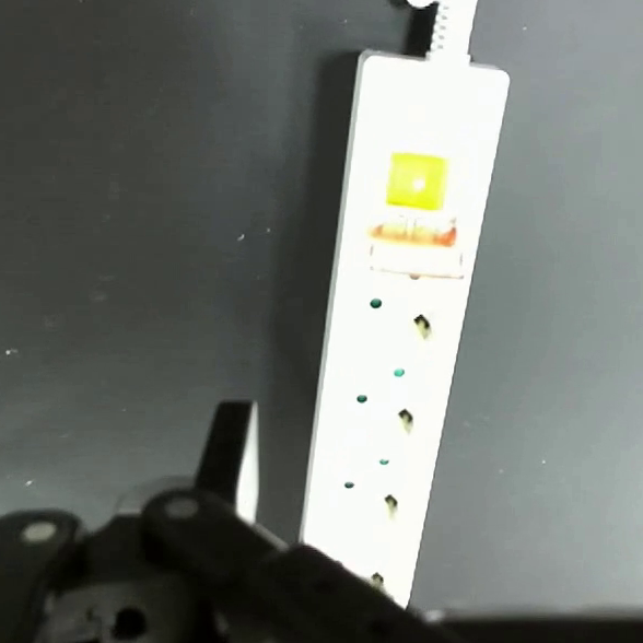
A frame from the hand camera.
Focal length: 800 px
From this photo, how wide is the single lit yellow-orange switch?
around 2.0cm
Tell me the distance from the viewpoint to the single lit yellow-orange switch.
around 28.2cm
